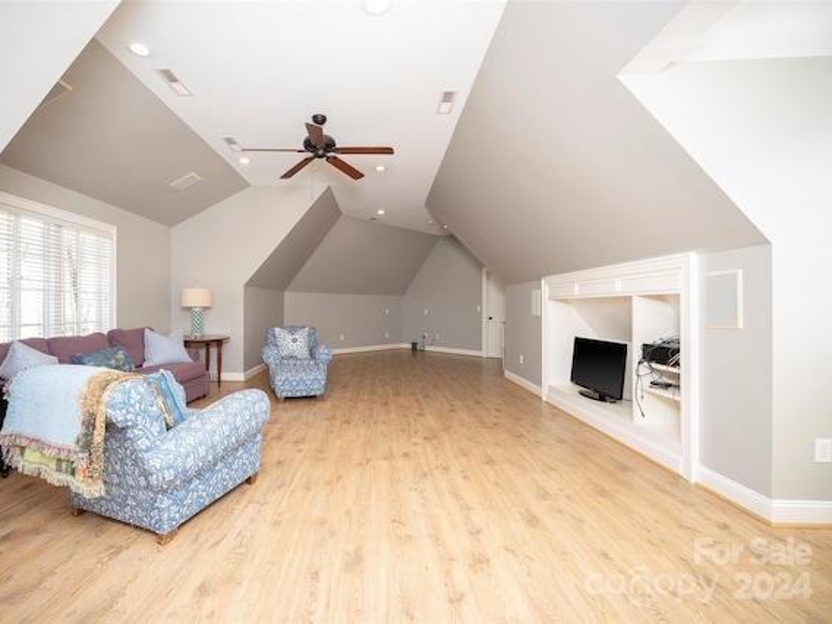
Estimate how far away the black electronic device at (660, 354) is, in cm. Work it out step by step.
Edges: (641, 352), (680, 352)
True size ≈ 32.0 cm
Size in pixels = 680 − 641 = 39 px
Focal length ≈ 370 px
Depth = focal length × true size / size in pixels = 370 × 32.0 / 39 = 303.6 cm
